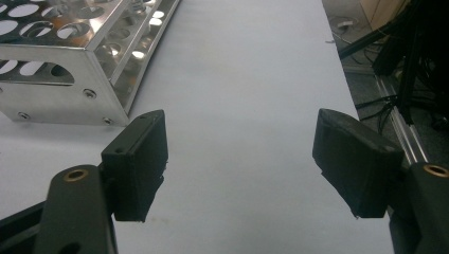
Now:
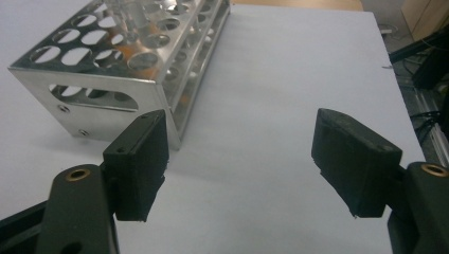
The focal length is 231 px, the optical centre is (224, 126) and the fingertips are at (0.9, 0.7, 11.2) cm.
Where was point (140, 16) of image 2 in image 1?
out of view
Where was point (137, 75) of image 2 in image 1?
[66, 43]
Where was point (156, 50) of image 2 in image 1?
[88, 20]
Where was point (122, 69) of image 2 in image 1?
[50, 38]
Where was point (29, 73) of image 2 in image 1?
out of view
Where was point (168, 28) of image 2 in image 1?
[105, 1]
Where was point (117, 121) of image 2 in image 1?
[56, 98]
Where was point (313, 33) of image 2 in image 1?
[264, 14]
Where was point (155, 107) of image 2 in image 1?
[91, 78]
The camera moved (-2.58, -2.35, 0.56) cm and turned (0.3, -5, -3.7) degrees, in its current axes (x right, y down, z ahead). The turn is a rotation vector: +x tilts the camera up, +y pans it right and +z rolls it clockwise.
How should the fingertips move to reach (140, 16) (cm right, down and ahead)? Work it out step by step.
In image 1: out of view, so can't triangulate
Depth by eye ≈ 17.7 cm
Right of the camera = (x − centre x) × depth / focal length = (140 − 224) × 17.7 / 231 = -6.4 cm
Down from the camera = (y − centre y) × depth / focal length = (16 − 126) × 17.7 / 231 = -8.4 cm
Offset = (right, down, depth) − fingertips = (-6.4, -8.4, 17.7) − (0.9, 0.7, 11.2) = (-7.3, -9.1, 6.5) cm
Is that point where the fingertips would close? no
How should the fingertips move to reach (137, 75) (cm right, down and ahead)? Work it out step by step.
In image 1: (66, 43)
Lens distortion: small
Without the rotation = (66, 43) rotated by (-0.3, 5, 3.7) degrees = (99, 40)
Shift in x = 99 − 137 = -38 px
Pixels from centre = 99 − 224 = -125 px
Depth = (focal length × move right − pixels from centre × move ahead) / shift = (231 × (-2.58) − (-125) × 0.56) / (-38) = (-595.98 − (-70)) / (-38) = -525.98 / (-38) = 13.8 cm
Right of the camera = (x − centre x) × depth / focal length = (137 − 224) × 13.8 / 231 = -5.2 cm
Down from the camera = (y − centre y) × depth / focal length = (75 − 126) × 13.8 / 231 = -3.0 cm
Offset = (right, down, depth) − fingertips = (-5.2, -3.0, 13.8) − (0.9, 0.7, 11.2) = (-6.1, -3.7, 2.6) cm
Is that point where the fingertips would close? no
